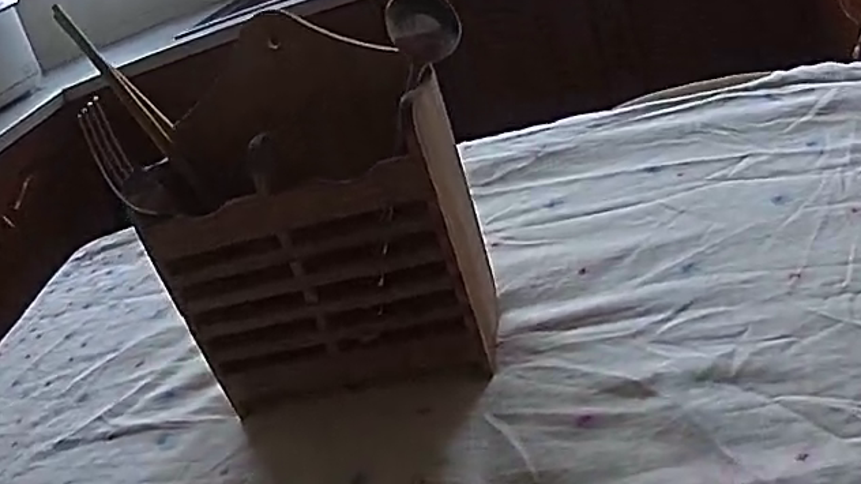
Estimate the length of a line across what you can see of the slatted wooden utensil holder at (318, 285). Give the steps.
Real span ≈ 19.0 cm
Edge pixels: (249, 24), (355, 386)
Span in the image = √((355 − 249)² + (386 − 24)²) = 377 px
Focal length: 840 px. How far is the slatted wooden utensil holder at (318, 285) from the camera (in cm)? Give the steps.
Depth = focal length × real span ÷ span in the image = 840 × 19.0 ÷ 377 = 42.3 cm
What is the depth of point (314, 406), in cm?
42.3
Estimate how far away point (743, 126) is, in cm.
55.0
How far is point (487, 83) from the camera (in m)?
1.497
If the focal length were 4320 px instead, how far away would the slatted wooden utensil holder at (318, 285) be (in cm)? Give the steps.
Depth = focal length × real span ÷ span in the image = 4320 × 19.0 ÷ 377 = 217.7 cm
